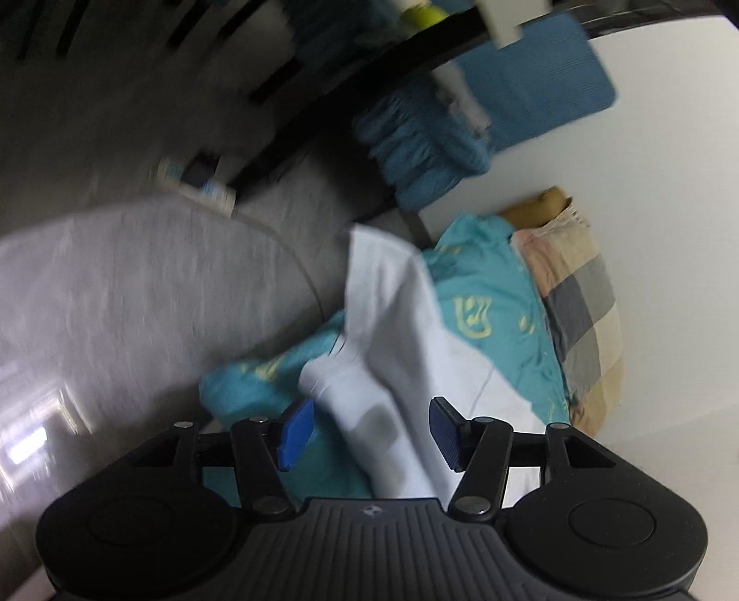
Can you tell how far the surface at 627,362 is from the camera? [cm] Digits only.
108.8

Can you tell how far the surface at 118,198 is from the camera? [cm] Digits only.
45.9

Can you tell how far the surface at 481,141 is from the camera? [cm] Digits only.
76.1

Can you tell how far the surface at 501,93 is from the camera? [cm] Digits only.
87.0

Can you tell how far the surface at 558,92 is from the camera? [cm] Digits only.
81.0

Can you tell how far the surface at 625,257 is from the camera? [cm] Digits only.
96.2

